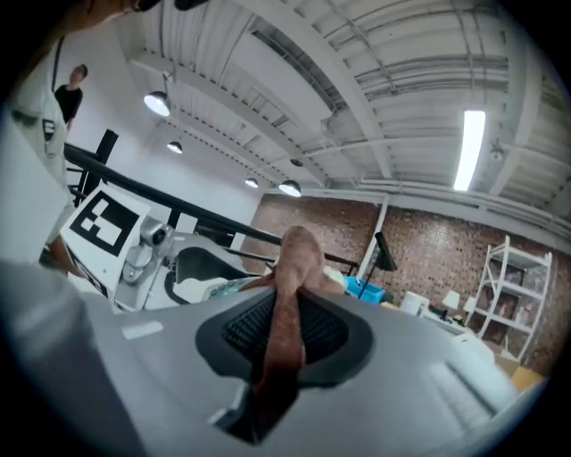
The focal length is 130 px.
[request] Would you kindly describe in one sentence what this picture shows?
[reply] The picture shows a wide-angle, upward-tilted view of an indoor workspace with grey equipment in the foreground, a person at the upper left, and a white ceiling with lights above a brick wall.
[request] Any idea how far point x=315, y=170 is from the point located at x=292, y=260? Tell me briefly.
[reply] Just about 3.74 m.
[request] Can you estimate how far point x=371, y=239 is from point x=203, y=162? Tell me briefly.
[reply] It comes to 5.91 m.
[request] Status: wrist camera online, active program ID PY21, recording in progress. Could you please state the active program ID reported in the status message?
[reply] The active program ID is PY21.
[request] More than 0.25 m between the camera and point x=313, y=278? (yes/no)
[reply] no
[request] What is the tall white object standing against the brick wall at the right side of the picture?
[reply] A shelving unit
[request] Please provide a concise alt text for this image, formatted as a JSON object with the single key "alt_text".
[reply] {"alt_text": "Fisheye view of a workshop with a white beamed ceiling, brick wall and hanging lamps, with grey equipment in the foreground"}
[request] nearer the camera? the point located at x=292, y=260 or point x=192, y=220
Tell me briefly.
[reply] The point located at x=292, y=260 is in front.
